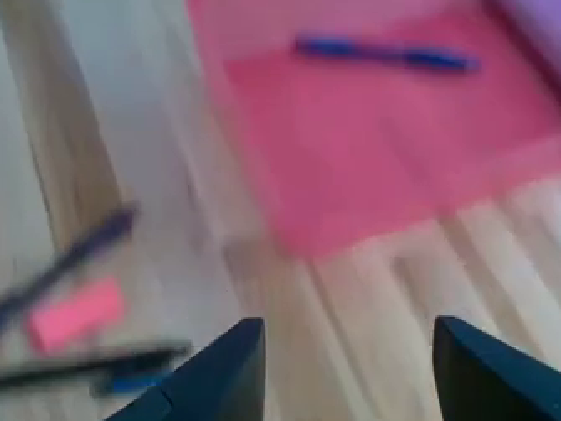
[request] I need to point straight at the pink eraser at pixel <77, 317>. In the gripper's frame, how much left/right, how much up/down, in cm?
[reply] The sideways and vertical offset from the gripper's axis to the pink eraser at pixel <77, 317> is 13.1 cm left and 8.2 cm down.
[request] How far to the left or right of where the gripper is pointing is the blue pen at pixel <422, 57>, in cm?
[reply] Roughly 7.7 cm right for the blue pen at pixel <422, 57>.
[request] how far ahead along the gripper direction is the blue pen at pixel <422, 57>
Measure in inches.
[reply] Approximately 13.0 in.
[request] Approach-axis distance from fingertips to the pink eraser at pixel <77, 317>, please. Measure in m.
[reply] I'd say 0.162 m.
